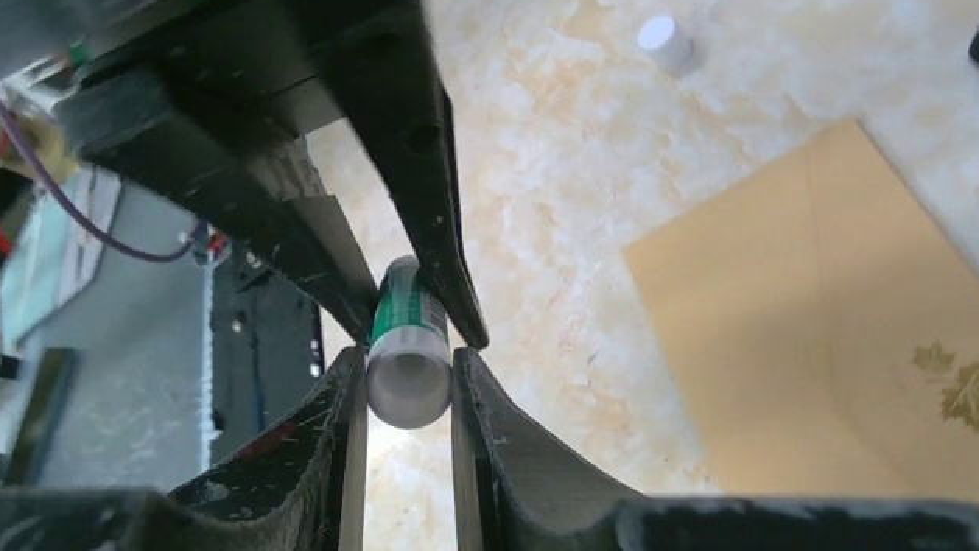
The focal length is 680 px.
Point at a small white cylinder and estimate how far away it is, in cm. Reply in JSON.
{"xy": [662, 39], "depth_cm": 32.8}
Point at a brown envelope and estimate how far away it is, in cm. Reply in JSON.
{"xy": [864, 377], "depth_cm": 23.9}
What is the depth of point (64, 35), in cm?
6.9
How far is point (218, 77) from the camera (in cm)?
13.2
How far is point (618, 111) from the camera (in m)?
0.356
